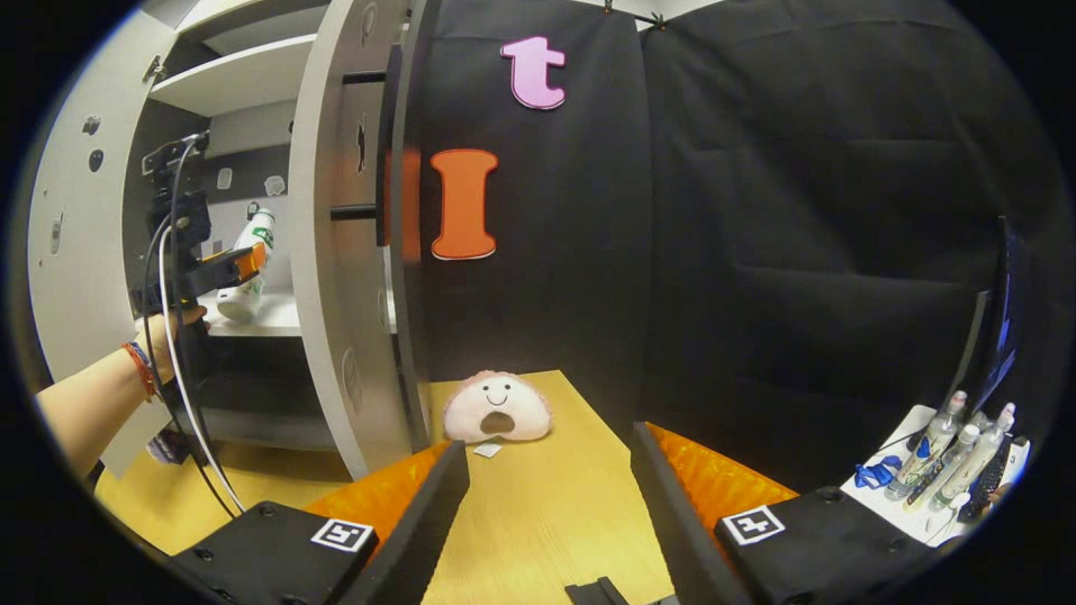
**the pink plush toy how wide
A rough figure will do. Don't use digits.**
Twenty-one centimetres.

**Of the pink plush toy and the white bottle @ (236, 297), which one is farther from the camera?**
The pink plush toy.

